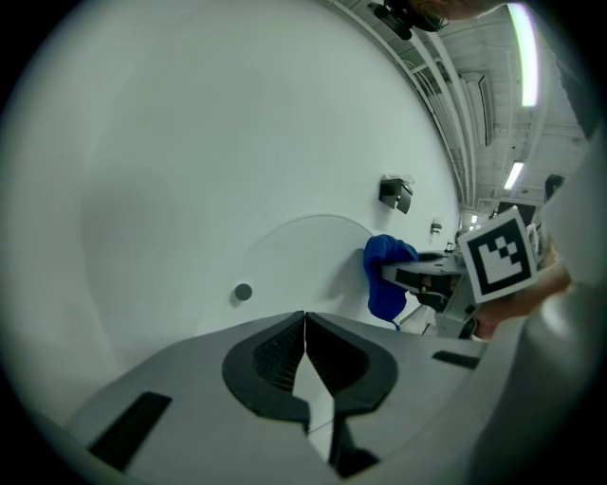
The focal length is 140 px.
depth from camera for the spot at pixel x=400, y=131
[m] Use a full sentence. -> Along the camera's viewing axis, the spot at pixel x=400, y=131 is 0.686 m out.
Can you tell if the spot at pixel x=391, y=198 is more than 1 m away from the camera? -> no
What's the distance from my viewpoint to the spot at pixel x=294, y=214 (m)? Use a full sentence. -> Judging by eye, the spot at pixel x=294, y=214 is 0.440 m from the camera.
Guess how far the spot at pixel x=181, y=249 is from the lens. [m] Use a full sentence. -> The range from the camera to the spot at pixel x=181, y=249 is 0.303 m.
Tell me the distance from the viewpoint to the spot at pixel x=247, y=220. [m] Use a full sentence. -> Looking through the camera, the spot at pixel x=247, y=220 is about 0.375 m away.
